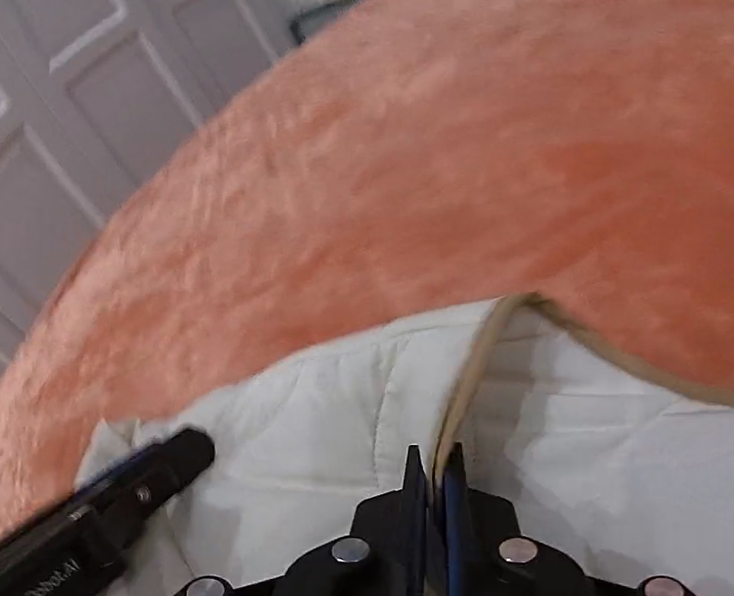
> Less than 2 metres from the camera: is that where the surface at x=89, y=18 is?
Yes
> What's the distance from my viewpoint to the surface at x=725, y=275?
12.6 centimetres
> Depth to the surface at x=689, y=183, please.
16.1 centimetres
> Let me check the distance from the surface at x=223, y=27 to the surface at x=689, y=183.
147.3 centimetres
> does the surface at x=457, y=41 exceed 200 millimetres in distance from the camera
Yes
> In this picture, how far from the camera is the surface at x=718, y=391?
9.8 centimetres
